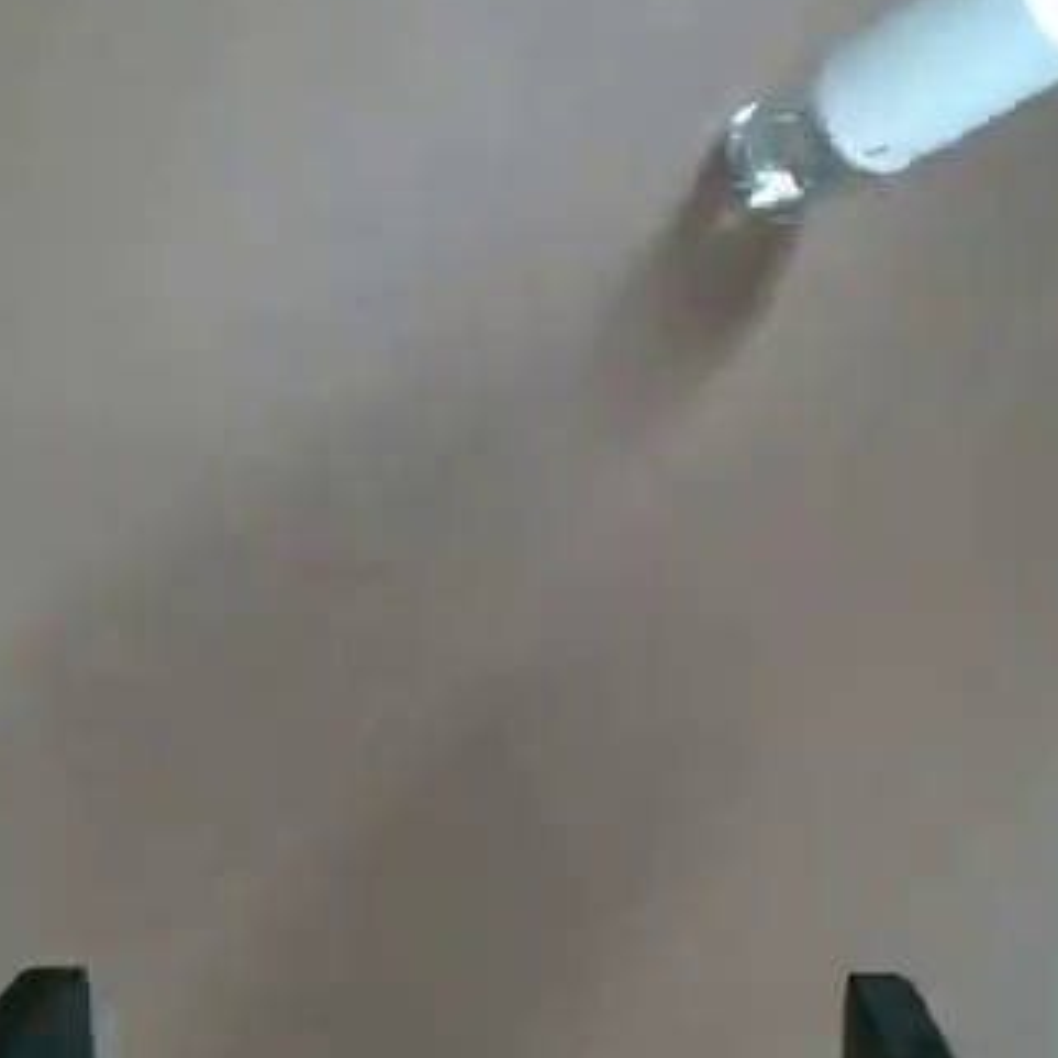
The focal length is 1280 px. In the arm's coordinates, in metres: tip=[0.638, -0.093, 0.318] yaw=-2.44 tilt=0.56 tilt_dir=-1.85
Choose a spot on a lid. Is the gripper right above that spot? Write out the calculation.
Lid: pixel (987, 21)
Spot straight below the gripper: (103, 872)
Error right in the image ≈ 0.268 m
Error up in the image ≈ 0.306 m
Image right, in the arm's axes = (cos(yaw), sin(yaw)) = (cos(-2.44), sin(-2.44)) = (-0.764, -0.645)
Image up, in the arm's axes = (-sin(yaw), cos(yaw)) = (0.645, -0.764)
Move = error right * image right + error up * image up = 0.268 * (-0.764, -0.645) + 0.306 * (0.645, -0.764) = (-0.007, -0.407) m
Target = tip + move = (0.638, -0.093) + (-0.007, -0.407) = (0.631, -0.500) m
Distance to move = sqrt((-0.007)^2 + (-0.407)^2) = 0.407 m
Lined up (within 0.02 m)? 0.407 >= 0.02, so no
